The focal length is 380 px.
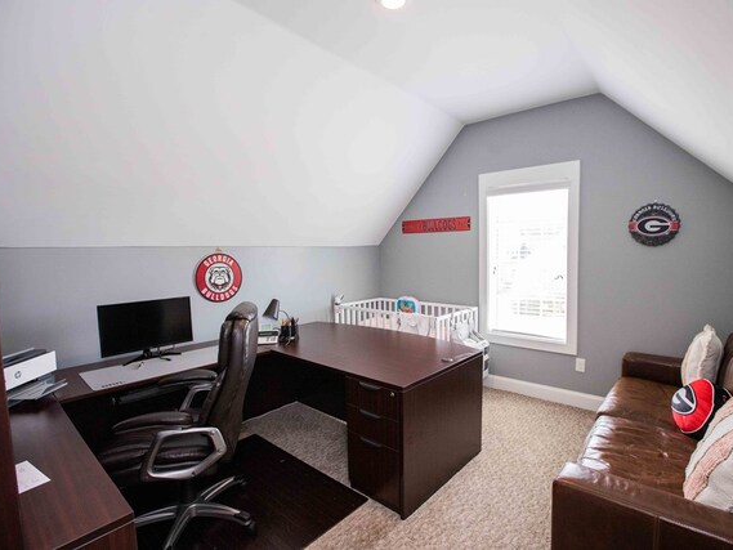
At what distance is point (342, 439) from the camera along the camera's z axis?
293cm

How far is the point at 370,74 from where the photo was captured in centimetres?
268

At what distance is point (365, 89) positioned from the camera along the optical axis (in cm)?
278

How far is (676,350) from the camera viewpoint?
112 inches

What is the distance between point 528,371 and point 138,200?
11.8ft

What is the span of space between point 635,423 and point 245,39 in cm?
306

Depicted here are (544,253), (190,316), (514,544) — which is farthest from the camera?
(544,253)

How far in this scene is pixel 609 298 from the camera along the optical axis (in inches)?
123

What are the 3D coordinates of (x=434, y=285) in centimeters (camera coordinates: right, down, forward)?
(79, 12, 431)

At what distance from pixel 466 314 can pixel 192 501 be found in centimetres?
273

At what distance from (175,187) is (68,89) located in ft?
2.70

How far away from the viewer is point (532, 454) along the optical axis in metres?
2.62

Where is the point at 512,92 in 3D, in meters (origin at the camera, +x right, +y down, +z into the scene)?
(1.20, -1.51, 3.07)

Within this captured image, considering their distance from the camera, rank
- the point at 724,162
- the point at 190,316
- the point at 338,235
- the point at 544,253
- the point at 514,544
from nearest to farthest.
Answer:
the point at 514,544 → the point at 724,162 → the point at 190,316 → the point at 544,253 → the point at 338,235

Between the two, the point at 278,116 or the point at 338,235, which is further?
the point at 338,235

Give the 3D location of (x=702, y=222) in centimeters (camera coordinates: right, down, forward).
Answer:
(249, -39, 268)

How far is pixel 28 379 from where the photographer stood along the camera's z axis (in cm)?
208

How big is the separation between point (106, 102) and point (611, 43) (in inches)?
101

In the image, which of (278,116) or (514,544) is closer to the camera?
(514,544)

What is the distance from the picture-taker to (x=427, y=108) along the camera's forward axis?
3.35m

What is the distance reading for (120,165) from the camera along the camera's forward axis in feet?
7.78

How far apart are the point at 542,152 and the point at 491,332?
5.97 feet

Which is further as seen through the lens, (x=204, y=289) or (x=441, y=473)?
(x=204, y=289)
